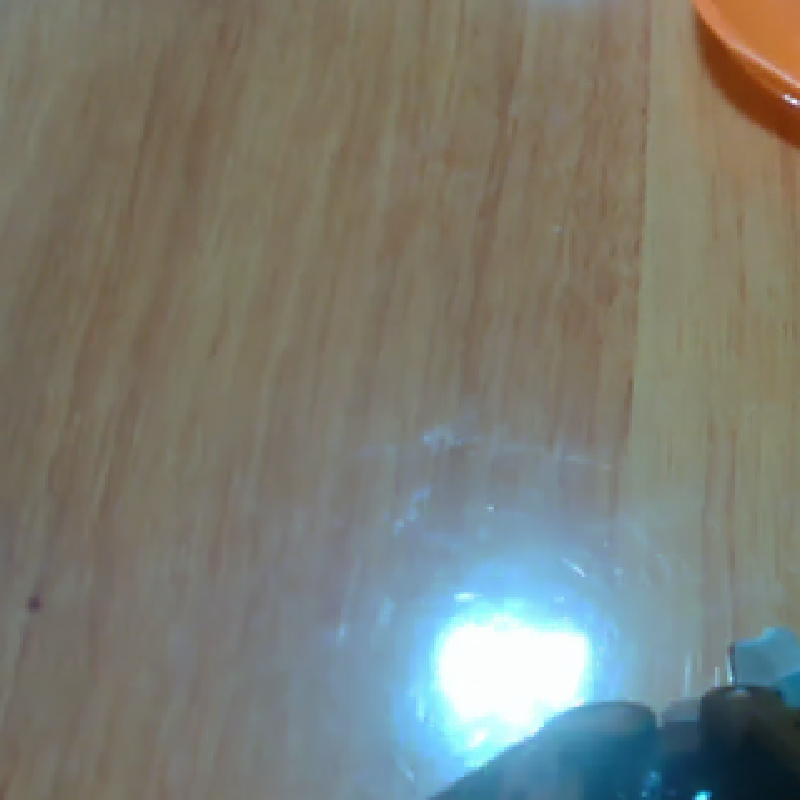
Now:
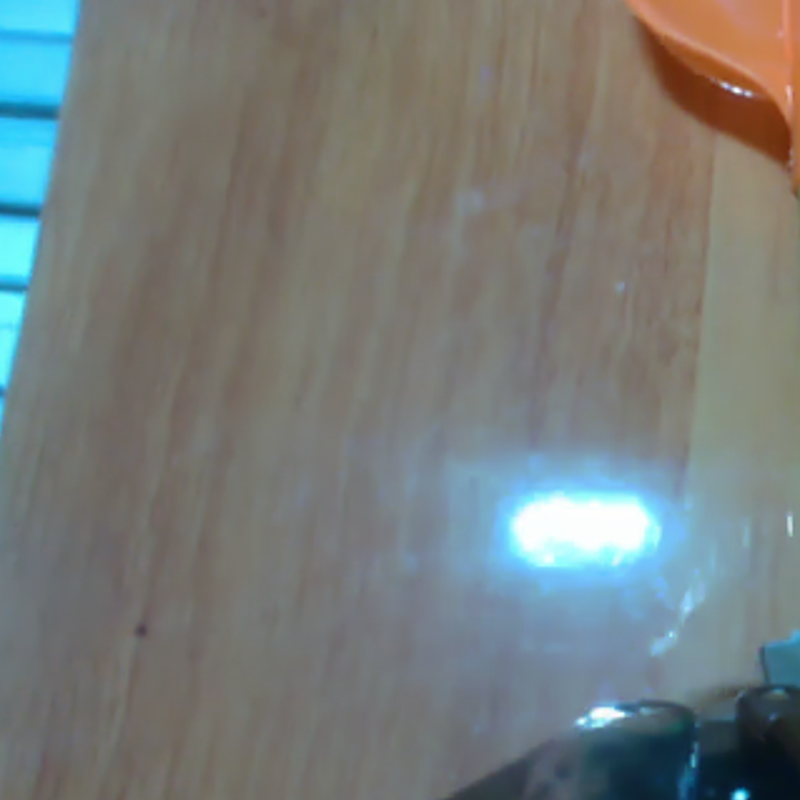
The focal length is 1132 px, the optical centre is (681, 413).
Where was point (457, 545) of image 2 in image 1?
[386, 496]
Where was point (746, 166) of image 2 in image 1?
[687, 110]
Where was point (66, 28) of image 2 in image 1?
out of view
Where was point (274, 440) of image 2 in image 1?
[186, 393]
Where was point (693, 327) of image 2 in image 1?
[633, 265]
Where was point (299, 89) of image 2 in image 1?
[217, 43]
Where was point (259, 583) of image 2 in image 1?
[167, 545]
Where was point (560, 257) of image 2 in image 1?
[492, 200]
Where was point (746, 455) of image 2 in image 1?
[693, 391]
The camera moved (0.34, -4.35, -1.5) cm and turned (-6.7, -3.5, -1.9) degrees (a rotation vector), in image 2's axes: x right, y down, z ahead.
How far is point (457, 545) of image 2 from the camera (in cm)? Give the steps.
Match in image 1: (386, 496)
Lens distortion: small
Corrected for the turn = (386, 496) rotated by (6.7, 3.5, 1.9) degrees = (459, 355)
Parallax in y = 355 - 545 = -190 px
Pixels from centre = 355 - 413 = -58 px
Depth = (focal length · move down - pixels from centre · move ahead) / parallax = (1132 · (-4.35) - (-58) · (-1.5)) / (-190) = (-4924.2 - 87) / (-190) = -5011.2 / (-190) = 26.4 cm
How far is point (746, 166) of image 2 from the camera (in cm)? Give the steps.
Match in image 1: (687, 110)
Lens distortion: small
Corrected for the turn = (687, 110) rotated by (6.7, 3.5, 1.9) degrees = (771, -37)
Parallax in y = -37 - 166 = -203 px
Pixels from centre = -37 - 413 = -450 px
Depth = (focal length · move down - pixels from centre · move ahead) / parallax = (1132 · (-4.35) - (-450) · (-1.5)) / (-203) = (-4924.2 - 675) / (-203) = -5599.2 / (-203) = 27.6 cm
